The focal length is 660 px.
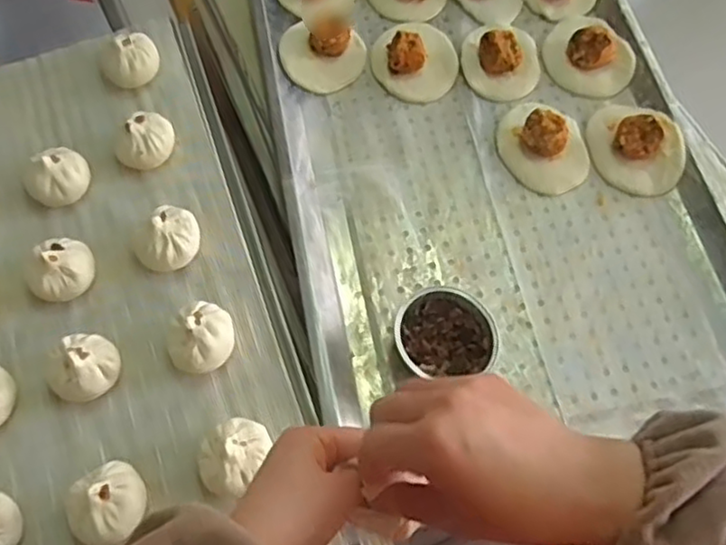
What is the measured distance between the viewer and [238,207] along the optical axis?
595 millimetres

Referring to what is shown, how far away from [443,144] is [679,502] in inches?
16.37

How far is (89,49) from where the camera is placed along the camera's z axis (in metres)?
0.633

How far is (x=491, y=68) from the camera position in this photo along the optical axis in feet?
2.160

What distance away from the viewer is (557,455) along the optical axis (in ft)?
1.062

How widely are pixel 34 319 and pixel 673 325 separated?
54.3cm

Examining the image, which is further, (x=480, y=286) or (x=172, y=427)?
(x=480, y=286)

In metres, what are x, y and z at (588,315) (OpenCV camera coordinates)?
(0.194, 0.036, 0.585)

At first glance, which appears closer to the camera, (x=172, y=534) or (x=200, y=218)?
(x=172, y=534)

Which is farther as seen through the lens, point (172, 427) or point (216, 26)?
point (216, 26)

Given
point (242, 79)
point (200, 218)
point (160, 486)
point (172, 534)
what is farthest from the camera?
point (242, 79)

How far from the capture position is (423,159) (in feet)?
2.073

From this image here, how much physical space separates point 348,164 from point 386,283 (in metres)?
0.124

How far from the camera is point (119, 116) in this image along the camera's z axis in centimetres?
61.4

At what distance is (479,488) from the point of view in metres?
0.316

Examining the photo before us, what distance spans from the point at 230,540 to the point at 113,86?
18.59 inches

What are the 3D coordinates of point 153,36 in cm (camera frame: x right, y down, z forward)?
(-21.1, -23.8, 64.6)

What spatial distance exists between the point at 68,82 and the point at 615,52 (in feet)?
1.773

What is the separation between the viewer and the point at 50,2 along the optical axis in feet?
4.751

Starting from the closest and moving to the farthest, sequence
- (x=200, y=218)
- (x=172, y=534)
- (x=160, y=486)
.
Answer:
(x=172, y=534) < (x=160, y=486) < (x=200, y=218)

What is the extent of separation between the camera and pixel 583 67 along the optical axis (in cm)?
66.2

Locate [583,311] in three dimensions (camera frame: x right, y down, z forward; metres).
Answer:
(0.190, 0.033, 0.586)

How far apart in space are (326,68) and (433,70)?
0.356 ft
